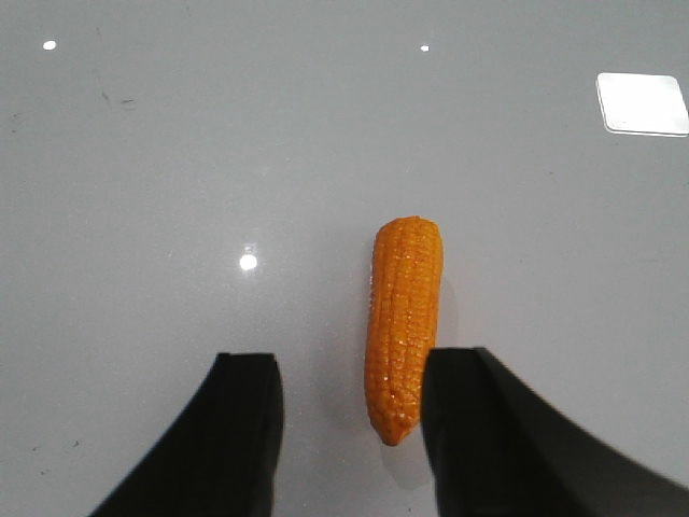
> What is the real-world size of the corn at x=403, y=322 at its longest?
13.4 cm
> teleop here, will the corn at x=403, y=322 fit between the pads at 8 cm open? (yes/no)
yes
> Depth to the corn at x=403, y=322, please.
29.5 cm
